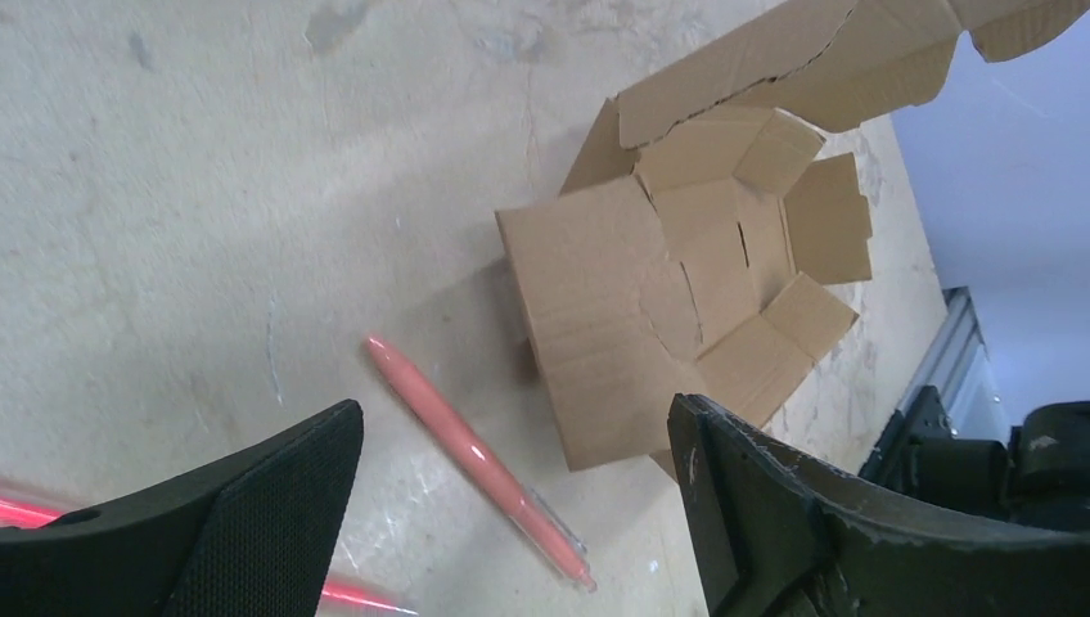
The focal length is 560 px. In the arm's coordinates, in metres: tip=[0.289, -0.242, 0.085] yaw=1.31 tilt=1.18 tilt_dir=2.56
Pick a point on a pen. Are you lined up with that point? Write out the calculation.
Pen: pixel (467, 449)
Spot straight below the gripper: (415, 411)
Gap right in the picture ≈ 0.022 m
Gap up in the picture ≈ -0.014 m
Picture right, in the arm's axes = (cos(yaw), sin(yaw)) = (cos(1.31), sin(1.31)) = (0.258, 0.966)
Picture up, in the arm's axes = (-sin(yaw), cos(yaw)) = (-0.966, 0.258)
Move = gap right · picture right + gap up · picture up = 0.022 · (0.258, 0.966) + (-0.014) · (-0.966, 0.258) = (0.019, 0.018) m
Goal = tip + move = (0.289, -0.242) + (0.019, 0.018) = (0.308, -0.224) m
Length of the move = √(0.019² + 0.018²) = 0.026 m
Lined up (within 0.02 m)? 0.026 ≥ 0.02, so no
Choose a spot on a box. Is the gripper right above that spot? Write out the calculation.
Box: pixel (611, 256)
Spot straight below the gripper: (415, 411)
Gap right in the picture ≈ 0.035 m
Gap up in the picture ≈ 0.049 m
Picture right, in the arm's axes = (cos(yaw), sin(yaw)) = (cos(1.31), sin(1.31)) = (0.258, 0.966)
Picture up, in the arm's axes = (-sin(yaw), cos(yaw)) = (-0.966, 0.258)
Move = gap right · picture right + gap up · picture up = 0.035 · (0.258, 0.966) + 0.049 · (-0.966, 0.258) = (-0.038, 0.046) m
Goal = tip + move = (0.289, -0.242) + (-0.038, 0.046) = (0.251, -0.196) m
Length of the move = √((-0.038)² + 0.046²) = 0.060 m
Lined up (within 0.02 m)? 0.060 ≥ 0.02, so no
